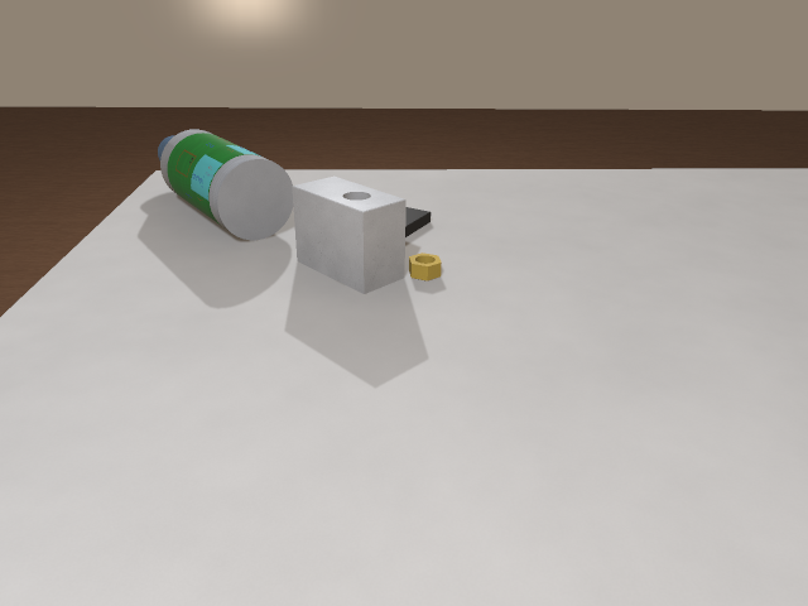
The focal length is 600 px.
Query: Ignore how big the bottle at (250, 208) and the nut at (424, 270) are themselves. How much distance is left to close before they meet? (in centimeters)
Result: 10.9
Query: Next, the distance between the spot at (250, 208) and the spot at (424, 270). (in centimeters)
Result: 13.7
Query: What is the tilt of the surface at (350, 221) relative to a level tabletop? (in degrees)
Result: 90
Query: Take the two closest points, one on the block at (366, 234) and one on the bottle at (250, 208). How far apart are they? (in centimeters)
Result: 4.6
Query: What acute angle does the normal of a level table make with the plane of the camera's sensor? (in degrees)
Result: 28
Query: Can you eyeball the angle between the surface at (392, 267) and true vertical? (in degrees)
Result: 0
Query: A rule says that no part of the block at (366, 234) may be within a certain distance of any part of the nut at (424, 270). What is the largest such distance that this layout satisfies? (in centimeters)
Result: 0.4
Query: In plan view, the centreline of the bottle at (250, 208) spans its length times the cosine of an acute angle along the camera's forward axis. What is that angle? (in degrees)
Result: 38
